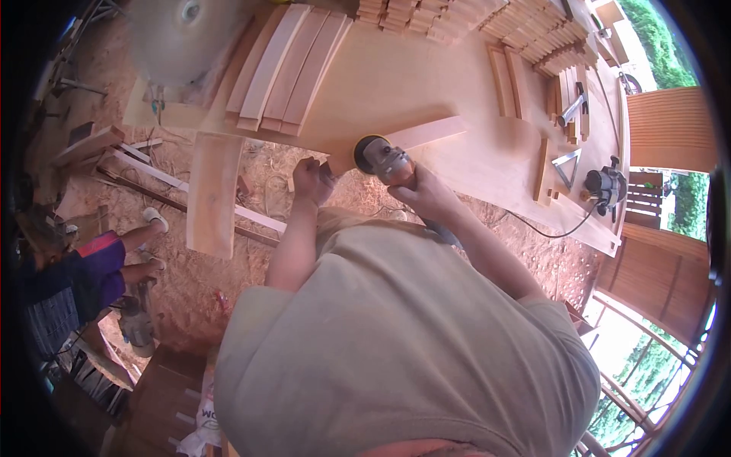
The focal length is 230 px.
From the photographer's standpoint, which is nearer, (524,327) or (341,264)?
(524,327)

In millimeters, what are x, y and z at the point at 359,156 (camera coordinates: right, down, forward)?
(-14, -146, 499)

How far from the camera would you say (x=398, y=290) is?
26.7cm

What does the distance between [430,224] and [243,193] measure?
3.612 ft

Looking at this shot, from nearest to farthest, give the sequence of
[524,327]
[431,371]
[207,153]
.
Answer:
[431,371]
[524,327]
[207,153]

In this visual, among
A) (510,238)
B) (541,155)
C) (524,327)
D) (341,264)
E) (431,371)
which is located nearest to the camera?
(431,371)

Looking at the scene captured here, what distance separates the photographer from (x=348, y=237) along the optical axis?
419mm

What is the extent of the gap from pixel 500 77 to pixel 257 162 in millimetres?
1234

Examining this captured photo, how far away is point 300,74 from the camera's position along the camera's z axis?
437mm

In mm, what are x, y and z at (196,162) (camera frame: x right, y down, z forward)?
(-443, -160, 477)

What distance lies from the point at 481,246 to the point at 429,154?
0.277 meters

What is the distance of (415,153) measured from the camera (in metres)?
0.545

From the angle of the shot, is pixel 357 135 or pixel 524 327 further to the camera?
pixel 357 135

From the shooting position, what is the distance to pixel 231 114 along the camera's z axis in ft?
1.387

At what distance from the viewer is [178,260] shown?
1164 millimetres

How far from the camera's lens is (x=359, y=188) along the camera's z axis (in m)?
1.323

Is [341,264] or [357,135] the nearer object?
[341,264]

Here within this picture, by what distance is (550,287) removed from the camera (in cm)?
168.6

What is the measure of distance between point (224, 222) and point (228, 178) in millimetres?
110

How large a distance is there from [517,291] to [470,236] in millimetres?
146

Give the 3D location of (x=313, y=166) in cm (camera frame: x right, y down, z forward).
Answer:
(-12.7, -13.7, 54.5)

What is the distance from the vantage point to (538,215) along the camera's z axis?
2.108 feet

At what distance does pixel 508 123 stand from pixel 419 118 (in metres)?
0.291
